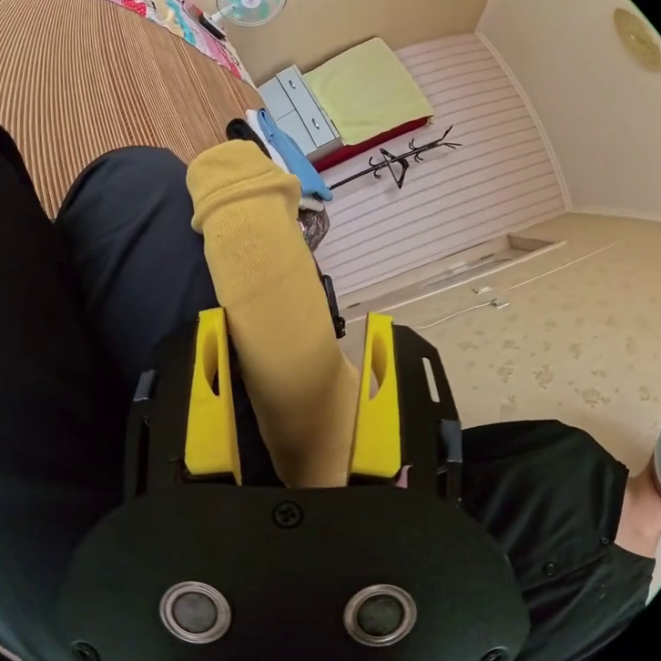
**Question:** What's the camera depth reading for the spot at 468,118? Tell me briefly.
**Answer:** Somewhere near 2.22 m.

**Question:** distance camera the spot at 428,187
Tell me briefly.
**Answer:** About 2.74 m.

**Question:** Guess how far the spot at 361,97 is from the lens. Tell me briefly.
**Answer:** Looks like 2.07 m.

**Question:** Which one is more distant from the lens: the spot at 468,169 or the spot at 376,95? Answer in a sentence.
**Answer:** I think the spot at 468,169.

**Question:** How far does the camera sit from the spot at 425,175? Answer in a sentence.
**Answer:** The camera is 2.68 m from the spot at 425,175.

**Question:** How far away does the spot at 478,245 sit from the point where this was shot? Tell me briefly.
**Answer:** Depth: 2.91 m.

